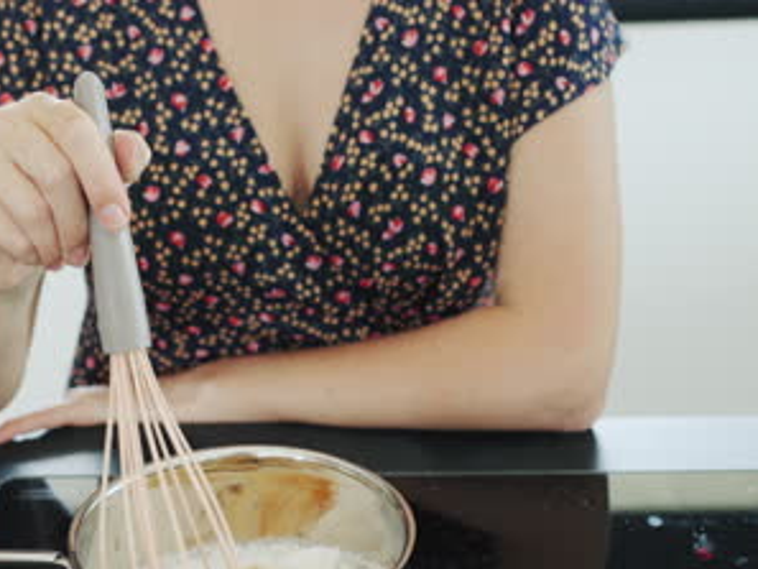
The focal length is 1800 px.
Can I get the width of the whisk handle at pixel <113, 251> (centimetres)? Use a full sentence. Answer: A grasp on the whisk handle at pixel <113, 251> requires a jaw opening of about 1.9 cm.
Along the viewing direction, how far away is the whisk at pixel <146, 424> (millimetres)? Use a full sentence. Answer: Looking through the camera, the whisk at pixel <146, 424> is about 814 mm away.
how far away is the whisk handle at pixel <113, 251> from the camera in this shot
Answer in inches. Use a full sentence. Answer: Measured from the camera, the whisk handle at pixel <113, 251> is 31.0 in away.
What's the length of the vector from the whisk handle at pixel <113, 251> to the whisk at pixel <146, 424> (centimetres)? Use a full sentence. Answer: The real-world distance between the whisk handle at pixel <113, 251> and the whisk at pixel <146, 424> is approximately 8.2 cm.
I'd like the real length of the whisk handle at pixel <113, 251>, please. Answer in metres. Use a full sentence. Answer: The maximum extent of the whisk handle at pixel <113, 251> is roughly 0.122 m.
